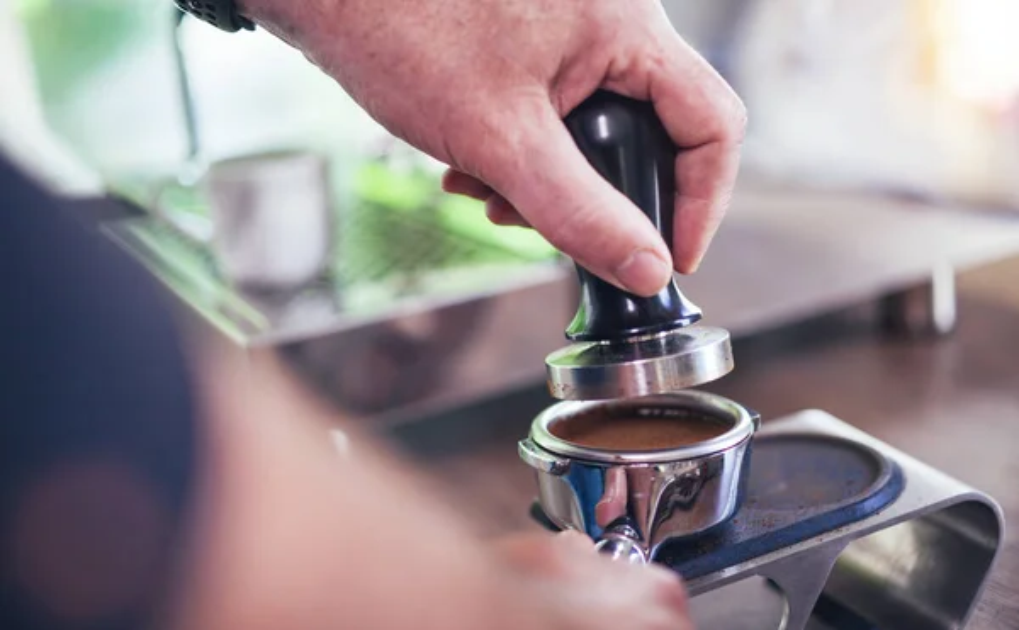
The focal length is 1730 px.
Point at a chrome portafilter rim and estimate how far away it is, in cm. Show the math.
Pixel: (654, 410)
Edge pixels: (530, 433), (756, 420)
Size in the image = √((756 - 530)² + (433 - 420)²) = 226 px
True size ≈ 7.2 cm
Depth = focal length × true size / size in the image = 1730 × 7.2 / 226 = 55.1 cm
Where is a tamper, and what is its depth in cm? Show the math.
Pixel: (613, 313)
Edge pixels: (620, 95), (637, 394)
Size in the image = √((637 - 620)² + (394 - 95)²) = 299 px
True size ≈ 9.1 cm
Depth = focal length × true size / size in the image = 1730 × 9.1 / 299 = 52.7 cm
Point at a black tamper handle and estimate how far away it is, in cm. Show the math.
Pixel: (651, 191)
Edge pixels: (624, 97), (632, 337)
Size in the image = √((632 - 624)² + (337 - 97)²) = 240 px
True size ≈ 7.3 cm
Depth = focal length × true size / size in the image = 1730 × 7.3 / 240 = 52.6 cm
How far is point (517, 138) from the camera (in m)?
0.52
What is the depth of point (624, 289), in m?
0.52
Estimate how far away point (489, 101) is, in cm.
52.1
